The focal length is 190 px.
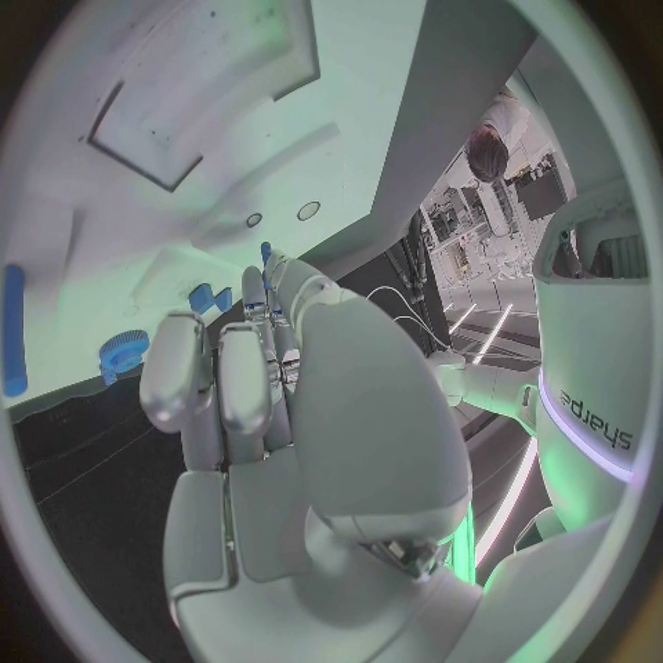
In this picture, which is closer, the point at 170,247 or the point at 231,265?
the point at 170,247

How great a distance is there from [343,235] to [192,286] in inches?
8.55

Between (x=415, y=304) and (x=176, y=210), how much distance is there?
29.09 inches

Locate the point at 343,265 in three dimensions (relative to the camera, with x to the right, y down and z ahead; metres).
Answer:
(0.049, -0.140, 0.490)

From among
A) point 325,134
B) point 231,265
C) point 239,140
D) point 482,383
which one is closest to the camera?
point 239,140

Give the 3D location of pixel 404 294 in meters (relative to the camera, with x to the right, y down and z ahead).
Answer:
(0.304, -0.111, 0.675)

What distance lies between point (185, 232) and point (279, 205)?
6.8 centimetres

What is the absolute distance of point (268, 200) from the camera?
0.375ft

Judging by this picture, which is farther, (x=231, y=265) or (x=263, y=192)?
(x=231, y=265)

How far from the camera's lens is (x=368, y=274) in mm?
666

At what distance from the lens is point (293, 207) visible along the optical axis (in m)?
0.138

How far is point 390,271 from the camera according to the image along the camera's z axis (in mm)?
670

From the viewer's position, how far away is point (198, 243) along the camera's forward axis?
0.357 ft

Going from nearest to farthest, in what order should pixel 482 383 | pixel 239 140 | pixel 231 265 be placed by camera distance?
pixel 239 140, pixel 231 265, pixel 482 383

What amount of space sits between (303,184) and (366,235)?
0.257 meters

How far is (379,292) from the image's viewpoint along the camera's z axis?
67.2 centimetres

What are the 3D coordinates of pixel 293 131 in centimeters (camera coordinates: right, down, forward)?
(-1.6, -8.4, 7.6)

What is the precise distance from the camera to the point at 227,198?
92 mm

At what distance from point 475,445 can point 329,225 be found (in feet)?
13.139

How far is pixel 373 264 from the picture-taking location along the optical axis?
66.3cm

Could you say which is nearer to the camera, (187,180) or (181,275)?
(187,180)

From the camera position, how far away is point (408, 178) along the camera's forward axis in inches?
7.73

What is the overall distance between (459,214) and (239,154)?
3930mm
